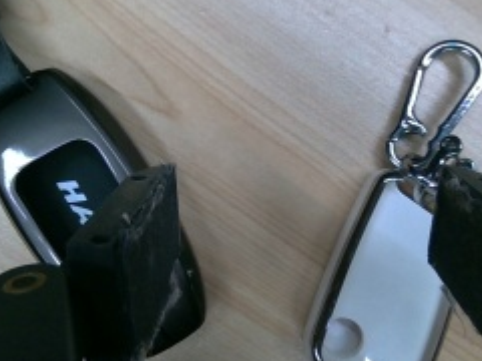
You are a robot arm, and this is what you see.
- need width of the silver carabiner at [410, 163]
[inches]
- 0.7 inches
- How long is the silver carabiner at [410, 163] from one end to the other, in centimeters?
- 4.6 centimeters
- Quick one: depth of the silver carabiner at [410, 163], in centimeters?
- 13.8 centimeters
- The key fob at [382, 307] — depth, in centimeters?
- 13.5 centimeters
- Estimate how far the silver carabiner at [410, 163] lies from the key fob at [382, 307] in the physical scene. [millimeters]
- 46 millimeters
